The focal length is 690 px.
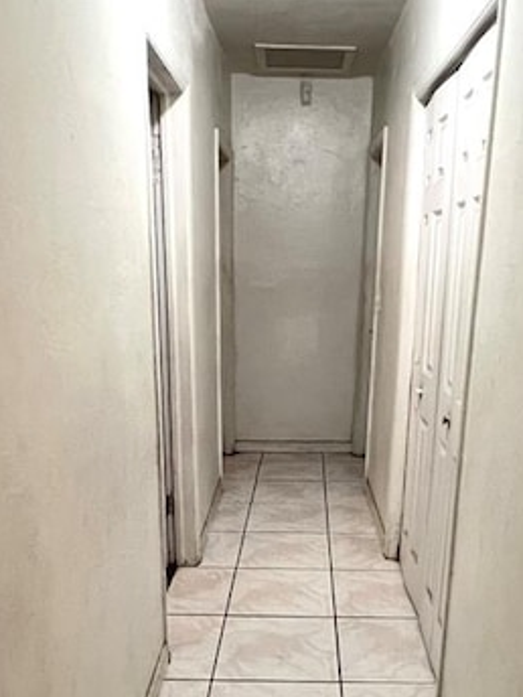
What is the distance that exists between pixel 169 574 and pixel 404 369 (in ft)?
4.62

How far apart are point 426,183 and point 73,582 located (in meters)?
2.19

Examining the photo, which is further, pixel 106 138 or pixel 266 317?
pixel 266 317

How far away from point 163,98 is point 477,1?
50.0 inches

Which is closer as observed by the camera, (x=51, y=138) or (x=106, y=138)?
(x=51, y=138)

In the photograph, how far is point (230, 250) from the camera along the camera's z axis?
4788 millimetres

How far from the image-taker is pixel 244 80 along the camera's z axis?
187 inches

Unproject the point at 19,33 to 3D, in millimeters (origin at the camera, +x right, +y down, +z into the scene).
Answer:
(-371, -469, 1179)

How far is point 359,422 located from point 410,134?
2.23 meters

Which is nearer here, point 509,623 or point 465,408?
point 509,623

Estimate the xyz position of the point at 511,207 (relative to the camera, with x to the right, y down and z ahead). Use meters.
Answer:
(0.56, -0.29, 1.57)

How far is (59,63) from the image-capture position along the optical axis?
137 cm

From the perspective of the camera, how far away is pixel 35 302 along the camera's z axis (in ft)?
3.94

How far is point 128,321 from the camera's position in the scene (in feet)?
6.03

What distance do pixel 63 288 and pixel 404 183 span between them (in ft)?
7.37

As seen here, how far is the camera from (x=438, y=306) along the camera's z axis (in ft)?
8.32

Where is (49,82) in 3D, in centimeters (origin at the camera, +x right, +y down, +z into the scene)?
(-36, -44, 131)

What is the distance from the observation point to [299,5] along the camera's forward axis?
3.41 m

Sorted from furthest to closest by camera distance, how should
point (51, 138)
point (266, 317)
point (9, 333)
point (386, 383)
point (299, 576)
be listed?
point (266, 317), point (386, 383), point (299, 576), point (51, 138), point (9, 333)

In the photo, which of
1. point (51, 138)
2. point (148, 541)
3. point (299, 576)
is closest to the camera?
point (51, 138)

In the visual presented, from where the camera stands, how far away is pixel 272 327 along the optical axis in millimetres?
4896

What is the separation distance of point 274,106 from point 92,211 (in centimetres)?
348

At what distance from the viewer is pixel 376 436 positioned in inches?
151
